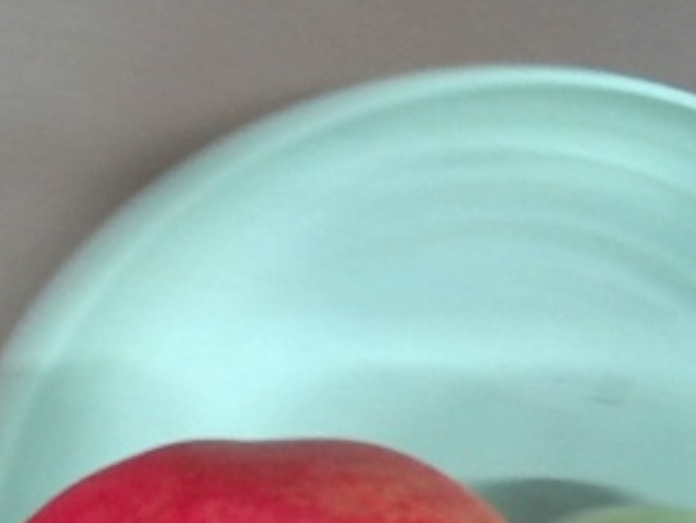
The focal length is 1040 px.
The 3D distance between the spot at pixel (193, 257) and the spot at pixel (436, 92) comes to 57 millimeters.
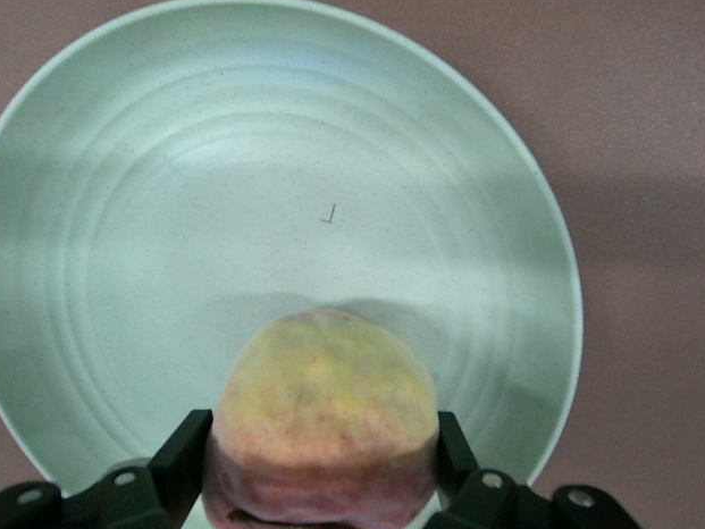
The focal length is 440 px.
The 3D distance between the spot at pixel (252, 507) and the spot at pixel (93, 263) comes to 119 millimeters.
